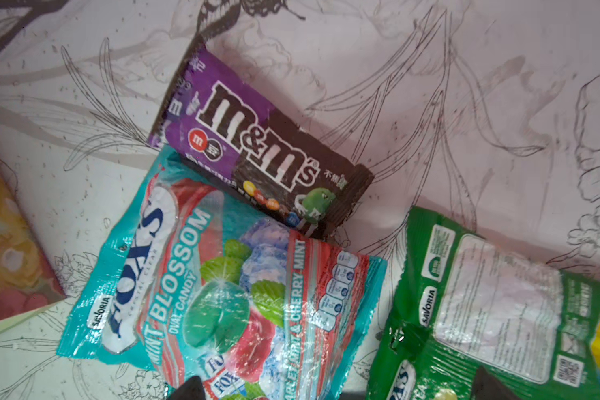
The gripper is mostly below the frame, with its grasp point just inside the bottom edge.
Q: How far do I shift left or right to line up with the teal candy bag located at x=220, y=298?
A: I'd say 64 mm to the left.
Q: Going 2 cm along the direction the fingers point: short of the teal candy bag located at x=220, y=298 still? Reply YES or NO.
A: YES.
